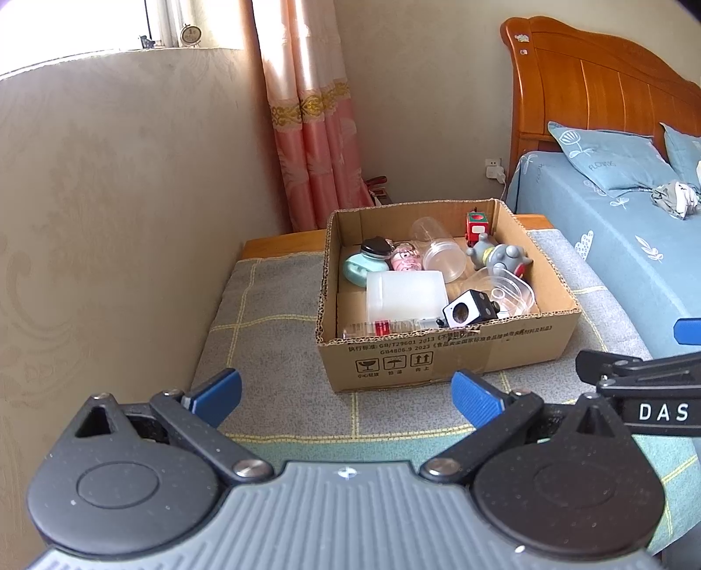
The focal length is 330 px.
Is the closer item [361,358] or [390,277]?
[361,358]

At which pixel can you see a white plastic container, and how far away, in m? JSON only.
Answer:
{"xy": [405, 293], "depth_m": 0.328}

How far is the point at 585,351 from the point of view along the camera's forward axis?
0.456 feet

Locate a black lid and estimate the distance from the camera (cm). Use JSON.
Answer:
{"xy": [377, 246], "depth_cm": 42.5}

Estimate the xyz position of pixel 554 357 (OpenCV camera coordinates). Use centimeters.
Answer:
(22.2, 6.7, 29.6)

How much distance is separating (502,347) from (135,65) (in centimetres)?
47.7

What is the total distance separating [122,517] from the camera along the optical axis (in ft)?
0.122

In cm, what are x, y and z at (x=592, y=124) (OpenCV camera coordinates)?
(110.8, -77.1, 100.7)

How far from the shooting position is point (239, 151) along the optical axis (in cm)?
55.9

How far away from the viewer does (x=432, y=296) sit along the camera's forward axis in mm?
323

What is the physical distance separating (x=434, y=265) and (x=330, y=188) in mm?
498

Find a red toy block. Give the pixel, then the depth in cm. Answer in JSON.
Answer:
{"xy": [477, 223], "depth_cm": 41.3}

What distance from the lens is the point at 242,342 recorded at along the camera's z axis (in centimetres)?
37.9

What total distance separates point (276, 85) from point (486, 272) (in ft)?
1.933

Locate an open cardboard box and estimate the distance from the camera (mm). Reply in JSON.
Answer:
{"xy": [438, 359], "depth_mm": 284}

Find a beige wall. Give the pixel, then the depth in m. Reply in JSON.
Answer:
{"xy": [109, 219], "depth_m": 0.229}

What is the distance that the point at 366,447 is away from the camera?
0.272 meters

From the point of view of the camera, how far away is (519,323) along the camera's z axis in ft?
0.844

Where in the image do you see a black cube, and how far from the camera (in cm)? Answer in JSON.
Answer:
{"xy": [466, 307], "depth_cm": 27.1}

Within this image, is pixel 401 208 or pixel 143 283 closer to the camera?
pixel 143 283

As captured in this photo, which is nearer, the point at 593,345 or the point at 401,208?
the point at 593,345

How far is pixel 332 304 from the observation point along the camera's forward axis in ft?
1.152

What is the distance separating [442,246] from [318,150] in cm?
48.2
